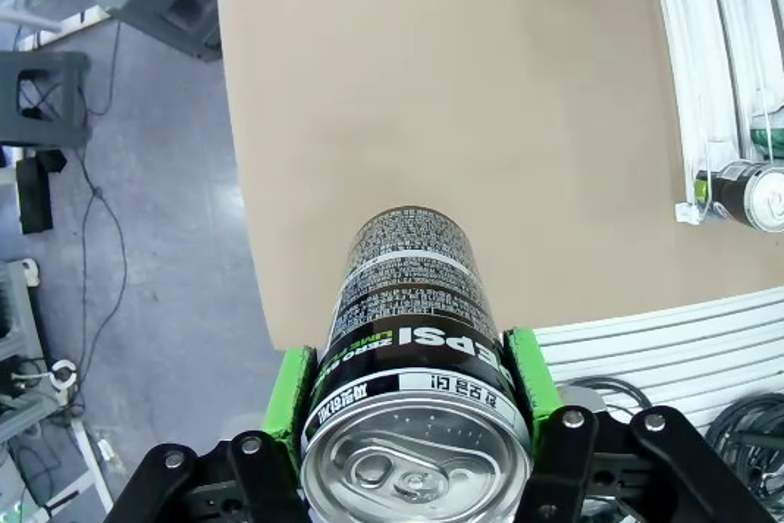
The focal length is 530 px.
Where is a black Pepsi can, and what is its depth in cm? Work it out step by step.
Pixel: (404, 318)
Endpoints: (312, 385), (502, 362)
Span in pixels = sqrt((502 - 312)^2 + (385 - 362)^2) = 191 px
Real span ≈ 4.8 cm
Depth = focal length * real span / span in pixels = 530 * 4.8 / 191 = 13.3 cm
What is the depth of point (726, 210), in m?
0.427
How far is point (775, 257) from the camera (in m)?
0.512
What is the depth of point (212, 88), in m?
1.514
